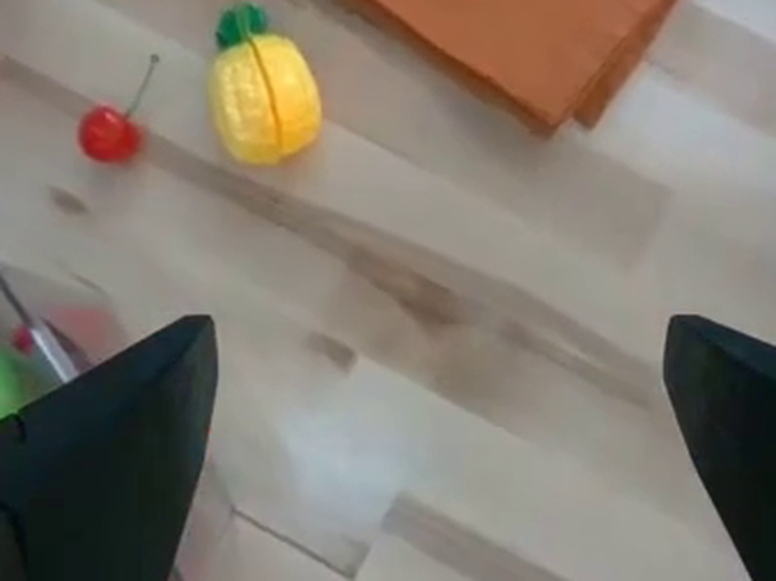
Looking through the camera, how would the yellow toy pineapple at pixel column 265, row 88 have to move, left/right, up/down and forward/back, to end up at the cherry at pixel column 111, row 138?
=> Left by 7.5 centimetres / down by 1.8 centimetres / forward by 2.6 centimetres.
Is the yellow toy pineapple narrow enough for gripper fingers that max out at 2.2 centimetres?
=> No.
